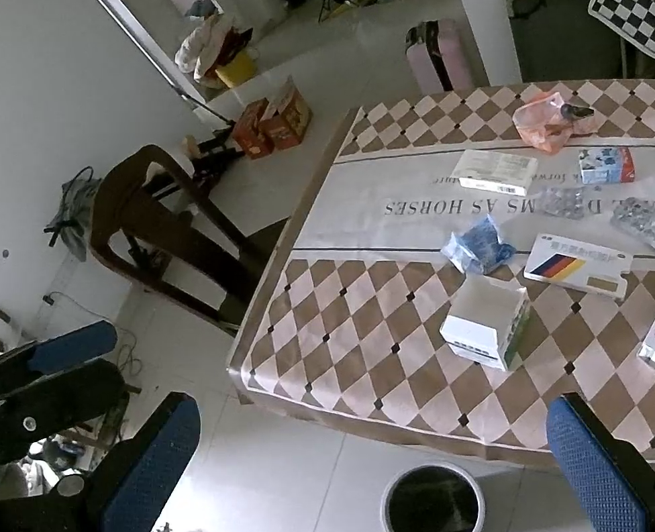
1. Depth to the flat striped carton near 578,268, please.
Roughly 50.1 cm.
2. The brown-and-cream diamond cloth near 377,359 closer than 30 cm to the lens? Answer yes or no.
No.
3. Could you check if the crumpled blue wrapper near 478,245 is closer to the camera than 24 cm? Answer yes or no.
No.
